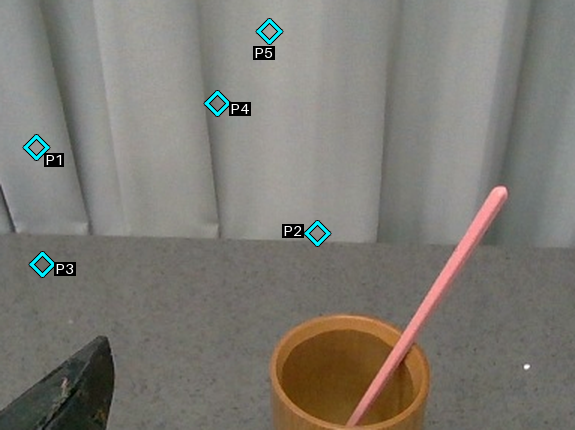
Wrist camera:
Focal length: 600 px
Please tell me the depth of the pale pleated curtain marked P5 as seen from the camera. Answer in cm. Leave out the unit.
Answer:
54.1
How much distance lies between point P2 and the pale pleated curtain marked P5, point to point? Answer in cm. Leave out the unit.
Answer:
21.4
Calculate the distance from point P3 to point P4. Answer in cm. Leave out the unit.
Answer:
23.8
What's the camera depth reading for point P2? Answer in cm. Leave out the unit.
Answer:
63.5
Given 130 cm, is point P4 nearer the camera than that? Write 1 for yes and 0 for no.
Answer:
1
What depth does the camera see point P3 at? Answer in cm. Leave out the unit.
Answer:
60.2
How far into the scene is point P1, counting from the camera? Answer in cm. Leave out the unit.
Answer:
59.2
